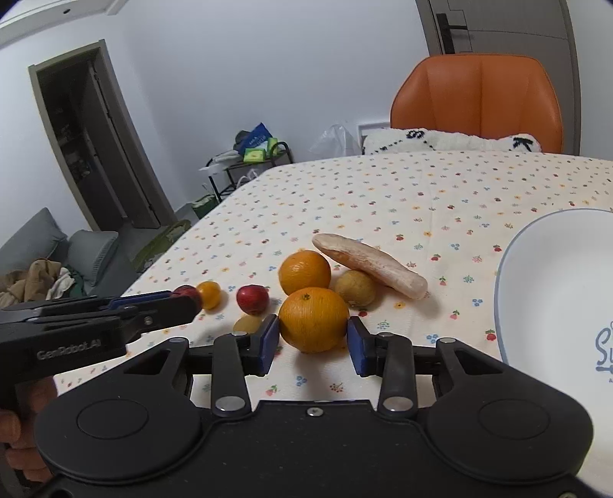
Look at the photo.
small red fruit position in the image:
column 252, row 299
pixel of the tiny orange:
column 209, row 294
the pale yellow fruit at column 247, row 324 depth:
18 centimeters
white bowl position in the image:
column 536, row 276
